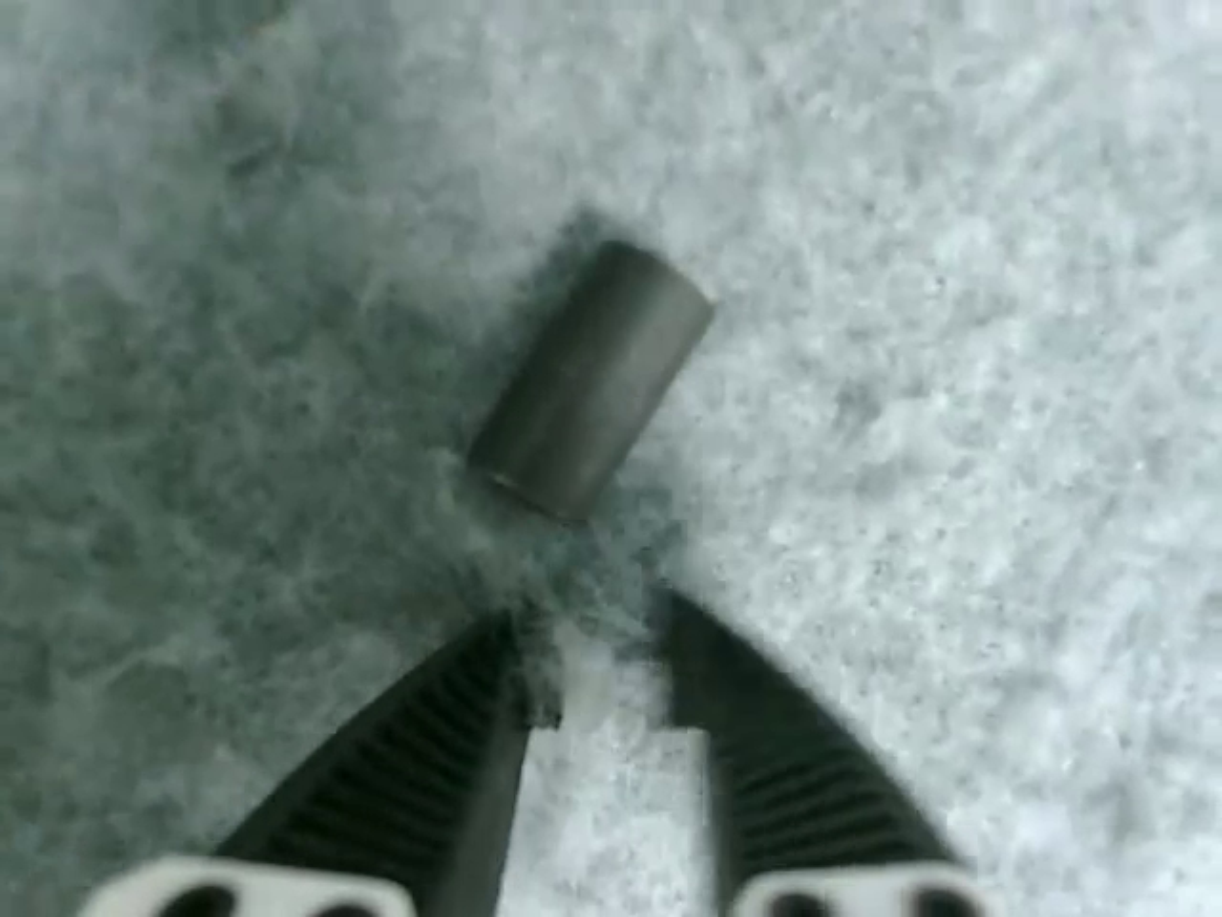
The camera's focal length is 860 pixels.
* **the black sleeve max extent:** 3.5 centimetres
* **true width of the black sleeve:** 1.8 centimetres
